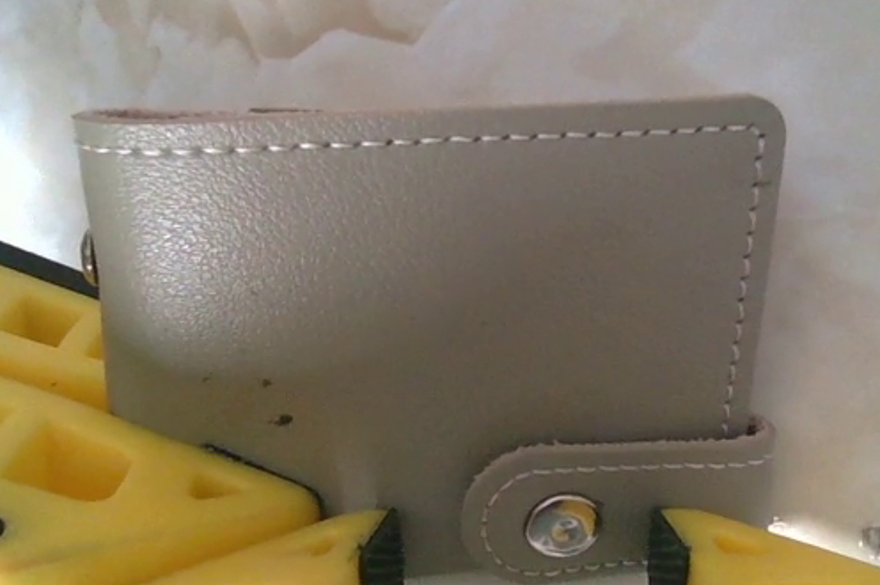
<question>I'm about to grab the holder at column 435, row 289. How wide is it?
1: 4.5 cm 2: 7.6 cm</question>
<answer>2</answer>
